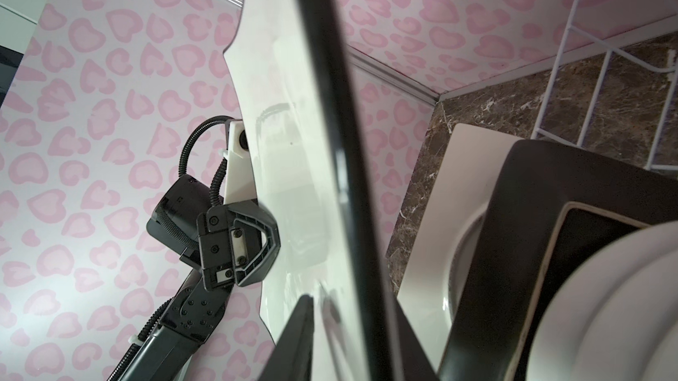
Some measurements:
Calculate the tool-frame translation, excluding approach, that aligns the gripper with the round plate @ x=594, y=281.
The sideways and vertical offset from the gripper's axis to the round plate @ x=594, y=281 is 0.137 meters to the right and 0.038 meters down.
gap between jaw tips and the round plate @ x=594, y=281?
The fingertips are 0.148 meters from the round plate @ x=594, y=281.
